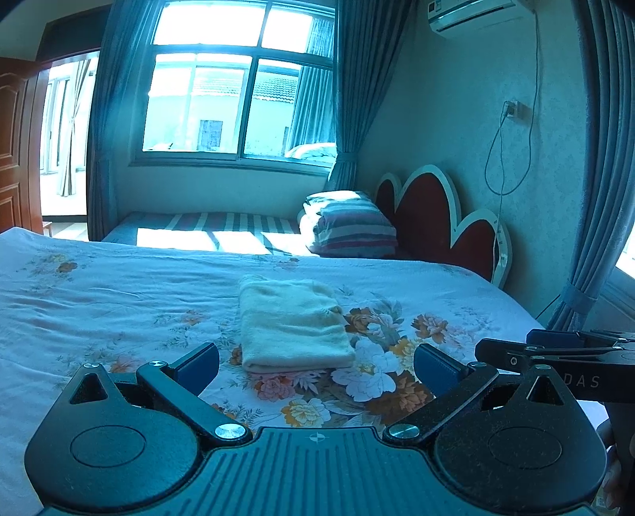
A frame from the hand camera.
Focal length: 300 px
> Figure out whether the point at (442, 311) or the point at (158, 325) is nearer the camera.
The point at (158, 325) is in front.
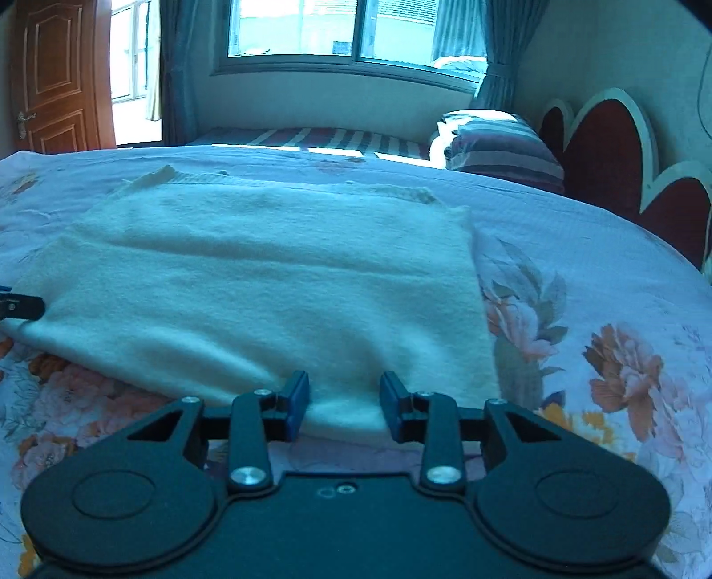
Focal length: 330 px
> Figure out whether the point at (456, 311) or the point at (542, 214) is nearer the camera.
The point at (456, 311) is in front.
